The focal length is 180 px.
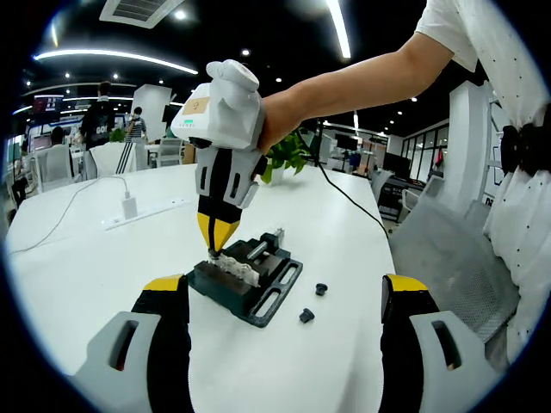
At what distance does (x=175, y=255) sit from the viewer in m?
0.267

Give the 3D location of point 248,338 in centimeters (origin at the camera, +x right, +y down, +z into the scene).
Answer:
(-3.7, 15.4, 15.8)

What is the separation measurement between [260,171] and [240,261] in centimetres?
12.5

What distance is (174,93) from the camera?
4665 millimetres

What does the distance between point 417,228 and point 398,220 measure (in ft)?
9.210

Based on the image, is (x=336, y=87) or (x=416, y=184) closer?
(x=336, y=87)

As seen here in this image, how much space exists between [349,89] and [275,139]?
11.2cm

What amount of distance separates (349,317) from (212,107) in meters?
0.283

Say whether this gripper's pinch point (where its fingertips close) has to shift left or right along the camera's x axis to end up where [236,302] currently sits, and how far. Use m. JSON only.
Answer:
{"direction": "left", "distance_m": 0.055}

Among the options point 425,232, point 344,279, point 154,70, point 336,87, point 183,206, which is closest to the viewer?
point 336,87

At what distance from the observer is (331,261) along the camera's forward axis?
0.334 meters

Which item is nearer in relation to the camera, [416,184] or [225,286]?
[225,286]

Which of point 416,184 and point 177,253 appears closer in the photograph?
point 177,253

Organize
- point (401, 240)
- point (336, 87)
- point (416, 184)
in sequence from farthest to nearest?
point (416, 184)
point (401, 240)
point (336, 87)

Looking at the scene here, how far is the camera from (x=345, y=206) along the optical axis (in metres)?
0.724

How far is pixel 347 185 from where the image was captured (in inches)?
45.07

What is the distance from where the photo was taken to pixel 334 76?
0.575 feet

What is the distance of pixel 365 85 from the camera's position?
17.2 cm

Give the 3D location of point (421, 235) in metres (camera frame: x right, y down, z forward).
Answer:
(0.321, 0.079, 0.323)

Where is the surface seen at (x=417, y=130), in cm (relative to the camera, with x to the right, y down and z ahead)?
(488.6, -254.9, 487.0)

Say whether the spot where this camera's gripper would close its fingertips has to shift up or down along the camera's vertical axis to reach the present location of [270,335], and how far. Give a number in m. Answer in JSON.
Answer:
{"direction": "down", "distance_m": 0.096}

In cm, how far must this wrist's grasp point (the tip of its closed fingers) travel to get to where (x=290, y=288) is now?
15.3

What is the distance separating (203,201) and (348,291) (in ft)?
0.824

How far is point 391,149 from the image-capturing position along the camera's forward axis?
587.5 centimetres

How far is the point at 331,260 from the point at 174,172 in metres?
0.914

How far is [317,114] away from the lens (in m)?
0.201

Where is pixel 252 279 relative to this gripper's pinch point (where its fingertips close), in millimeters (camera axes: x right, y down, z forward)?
(-39, 38, 92)
